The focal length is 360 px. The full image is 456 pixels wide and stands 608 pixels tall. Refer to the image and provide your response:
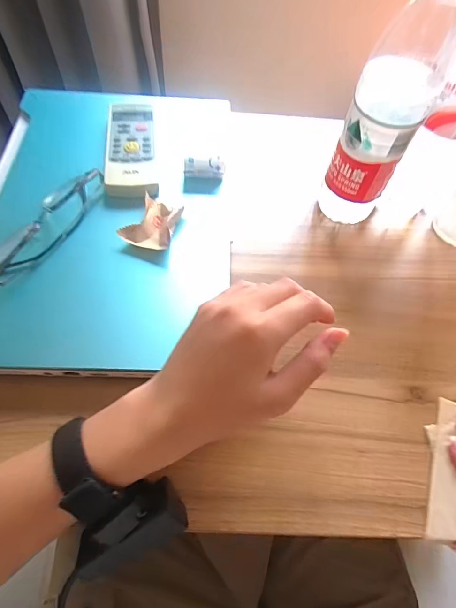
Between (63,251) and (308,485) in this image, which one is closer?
(308,485)

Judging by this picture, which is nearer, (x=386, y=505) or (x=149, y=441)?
(x=149, y=441)

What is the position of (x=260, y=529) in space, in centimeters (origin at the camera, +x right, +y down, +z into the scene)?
(2.4, 16.6, 26.2)

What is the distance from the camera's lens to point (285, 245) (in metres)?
0.385

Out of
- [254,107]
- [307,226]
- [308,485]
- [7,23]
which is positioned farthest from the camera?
[254,107]

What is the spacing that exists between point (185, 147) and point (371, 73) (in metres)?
0.197

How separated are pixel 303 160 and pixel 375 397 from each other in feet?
0.920

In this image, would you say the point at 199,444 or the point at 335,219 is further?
the point at 335,219

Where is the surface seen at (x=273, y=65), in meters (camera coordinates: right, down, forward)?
(0.173, -0.899, 1.348)

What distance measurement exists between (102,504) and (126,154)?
0.323 m

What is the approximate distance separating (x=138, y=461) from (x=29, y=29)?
1.220 meters

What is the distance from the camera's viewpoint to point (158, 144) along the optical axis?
389 mm

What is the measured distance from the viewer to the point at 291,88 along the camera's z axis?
138.8cm

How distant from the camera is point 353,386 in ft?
1.023

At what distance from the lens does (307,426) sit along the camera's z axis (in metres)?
0.289

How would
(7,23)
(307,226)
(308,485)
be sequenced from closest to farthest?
(308,485) → (307,226) → (7,23)

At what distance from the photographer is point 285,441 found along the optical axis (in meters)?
0.281

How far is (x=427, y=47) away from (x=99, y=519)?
1.313 ft

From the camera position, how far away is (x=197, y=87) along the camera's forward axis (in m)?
1.418

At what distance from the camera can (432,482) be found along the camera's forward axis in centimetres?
28.1

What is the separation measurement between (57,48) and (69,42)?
1.79 inches

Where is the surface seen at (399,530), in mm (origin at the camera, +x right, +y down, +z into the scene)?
(128, 169, 266)

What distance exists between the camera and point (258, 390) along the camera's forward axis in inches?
8.44
